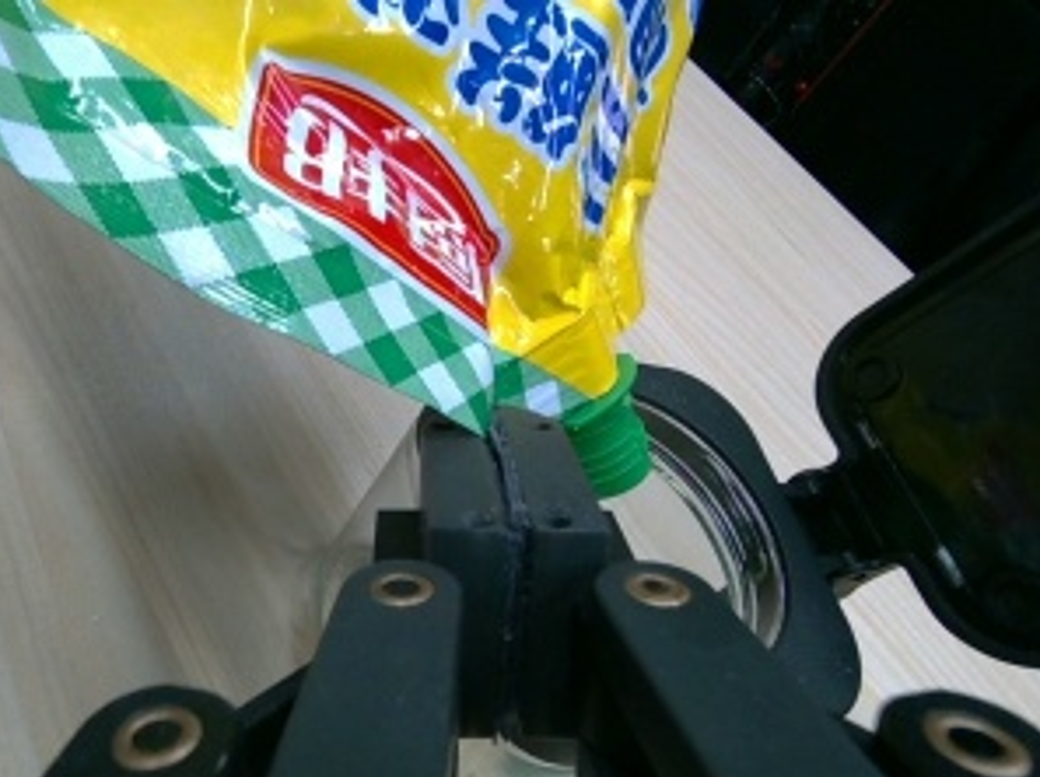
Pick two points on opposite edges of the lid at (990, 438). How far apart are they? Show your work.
Real span: about 7.1 cm
Edge pixels: (990, 236), (990, 652)
Apparent span = 652 - 236 = 416 px
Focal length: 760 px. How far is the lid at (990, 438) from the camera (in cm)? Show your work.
Depth = focal length * real span / apparent span = 760 * 7.1 / 416 = 13.0 cm
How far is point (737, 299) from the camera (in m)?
0.38
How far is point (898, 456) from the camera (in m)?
0.14
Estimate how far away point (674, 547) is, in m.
0.14
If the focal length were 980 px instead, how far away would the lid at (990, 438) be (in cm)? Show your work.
Depth = focal length * real span / apparent span = 980 * 7.1 / 416 = 16.7 cm
